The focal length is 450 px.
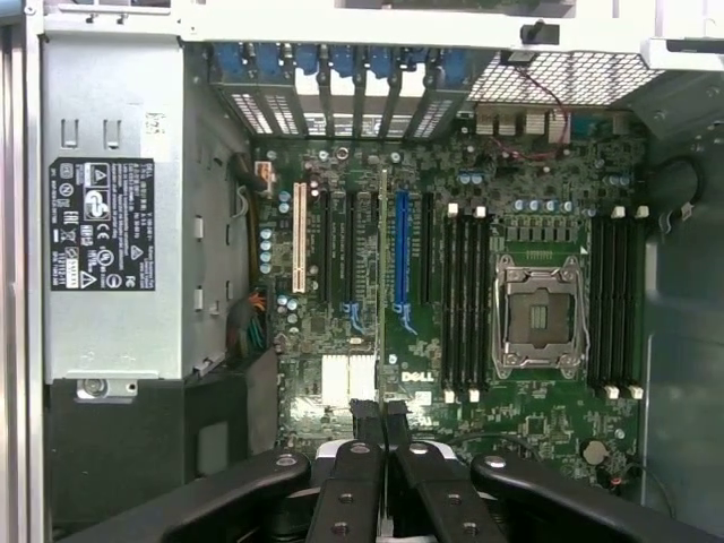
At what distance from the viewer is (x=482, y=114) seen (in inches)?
13.64

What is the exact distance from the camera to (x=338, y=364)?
1.175ft

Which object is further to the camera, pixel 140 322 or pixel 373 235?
pixel 373 235

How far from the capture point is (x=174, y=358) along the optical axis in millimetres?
218

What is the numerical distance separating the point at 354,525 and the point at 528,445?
34.3 centimetres

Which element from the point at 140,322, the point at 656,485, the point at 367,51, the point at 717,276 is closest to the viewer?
the point at 140,322

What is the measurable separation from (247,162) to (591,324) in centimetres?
30.2

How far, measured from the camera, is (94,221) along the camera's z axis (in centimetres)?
21.3

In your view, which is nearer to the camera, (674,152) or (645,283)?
(674,152)

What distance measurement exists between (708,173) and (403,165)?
0.217 meters

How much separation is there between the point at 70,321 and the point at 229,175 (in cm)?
13.7

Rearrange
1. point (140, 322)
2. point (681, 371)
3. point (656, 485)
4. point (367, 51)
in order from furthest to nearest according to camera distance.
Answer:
point (656, 485) → point (681, 371) → point (367, 51) → point (140, 322)

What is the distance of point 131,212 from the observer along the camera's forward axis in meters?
0.214

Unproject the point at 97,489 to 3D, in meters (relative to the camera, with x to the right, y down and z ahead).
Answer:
(-0.128, 0.104, 0.215)

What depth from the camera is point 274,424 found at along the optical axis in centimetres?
32.9

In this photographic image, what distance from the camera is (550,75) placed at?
0.279m

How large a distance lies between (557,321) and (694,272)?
0.102 metres

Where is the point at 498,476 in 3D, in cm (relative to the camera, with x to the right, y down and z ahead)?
(2.9, 4.3, 9.4)

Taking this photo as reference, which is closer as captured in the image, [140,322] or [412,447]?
[412,447]

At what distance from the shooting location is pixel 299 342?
0.365 meters

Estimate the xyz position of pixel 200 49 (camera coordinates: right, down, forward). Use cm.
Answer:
(-8.6, -12.2, 23.6)

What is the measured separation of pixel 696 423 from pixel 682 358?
1.85 inches

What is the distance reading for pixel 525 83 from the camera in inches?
11.53
